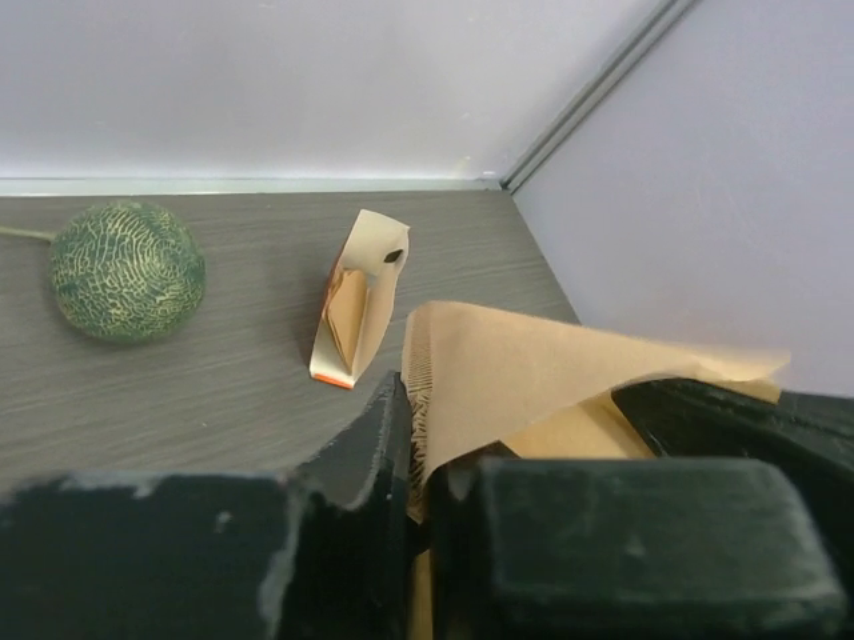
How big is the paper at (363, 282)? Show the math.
True size: about 18.5 cm
Opposite edges: (336, 384), (382, 215)
Apparent size = sqrt((382 - 336)^2 + (384 - 215)^2) = 175 px
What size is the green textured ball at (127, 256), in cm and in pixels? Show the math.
True size: about 11.3 cm
Opposite edges: (127, 202), (127, 342)
Apparent size = 342 - 202 = 140 px
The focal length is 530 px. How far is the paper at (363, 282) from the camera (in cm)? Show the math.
Depth = focal length * true size / apparent size = 530 * 18.5 / 175 = 56.0 cm
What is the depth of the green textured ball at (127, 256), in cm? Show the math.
Depth = focal length * true size / apparent size = 530 * 11.3 / 140 = 42.8 cm
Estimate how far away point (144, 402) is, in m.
0.464
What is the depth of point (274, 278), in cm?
59.2
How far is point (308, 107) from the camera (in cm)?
59.4
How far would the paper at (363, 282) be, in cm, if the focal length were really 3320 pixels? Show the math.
Depth = focal length * true size / apparent size = 3320 * 18.5 / 175 = 351.0 cm
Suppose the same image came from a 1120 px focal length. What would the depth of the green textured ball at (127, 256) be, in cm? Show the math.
Depth = focal length * true size / apparent size = 1120 * 11.3 / 140 = 90.4 cm
